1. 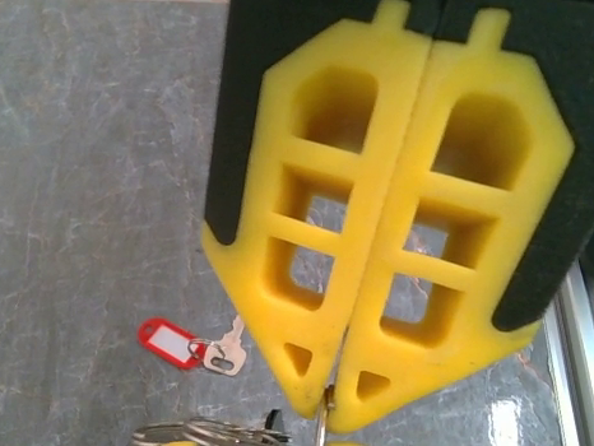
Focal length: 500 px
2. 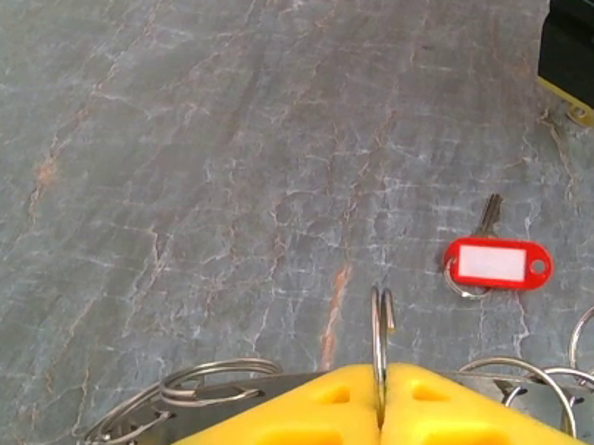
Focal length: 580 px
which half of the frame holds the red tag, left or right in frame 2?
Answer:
Right
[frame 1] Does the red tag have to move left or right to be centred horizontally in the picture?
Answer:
Right
